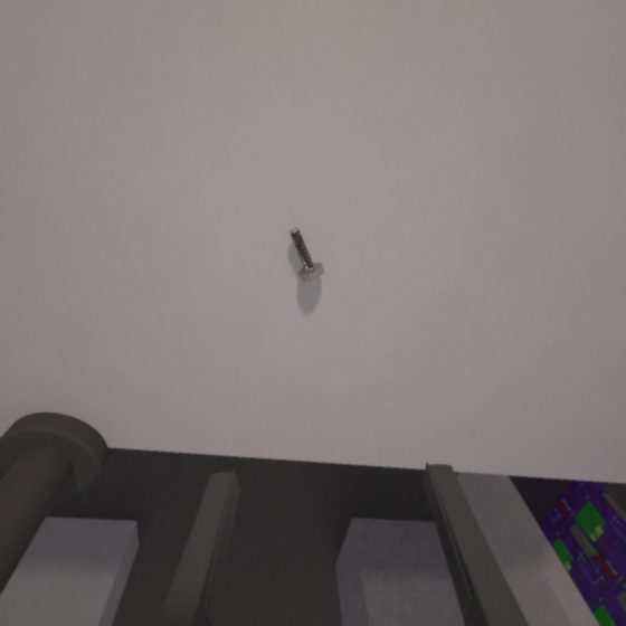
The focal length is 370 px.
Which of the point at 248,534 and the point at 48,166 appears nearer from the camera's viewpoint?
the point at 48,166

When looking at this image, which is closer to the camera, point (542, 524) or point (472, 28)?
point (472, 28)

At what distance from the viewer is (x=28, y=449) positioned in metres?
0.33

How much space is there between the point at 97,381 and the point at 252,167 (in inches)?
8.98

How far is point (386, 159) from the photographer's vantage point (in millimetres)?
248

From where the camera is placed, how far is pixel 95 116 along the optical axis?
226 mm

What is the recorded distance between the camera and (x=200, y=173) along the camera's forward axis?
0.24 m

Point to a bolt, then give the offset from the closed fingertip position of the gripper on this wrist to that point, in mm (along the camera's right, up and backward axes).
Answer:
(309, 265), offset (-8, 85, -153)

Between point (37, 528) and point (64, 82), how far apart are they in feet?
1.05

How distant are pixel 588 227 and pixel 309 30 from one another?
244mm

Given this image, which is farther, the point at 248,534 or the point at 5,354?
the point at 248,534

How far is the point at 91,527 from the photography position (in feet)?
5.95

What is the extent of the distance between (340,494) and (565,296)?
6.029ft

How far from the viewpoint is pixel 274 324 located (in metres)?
0.30

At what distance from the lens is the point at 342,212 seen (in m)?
0.26

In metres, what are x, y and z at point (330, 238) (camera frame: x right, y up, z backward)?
(0.013, 0.055, -0.271)

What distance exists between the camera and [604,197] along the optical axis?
10.60 inches

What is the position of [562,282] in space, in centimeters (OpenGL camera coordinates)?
(20.5, 2.5, -30.1)
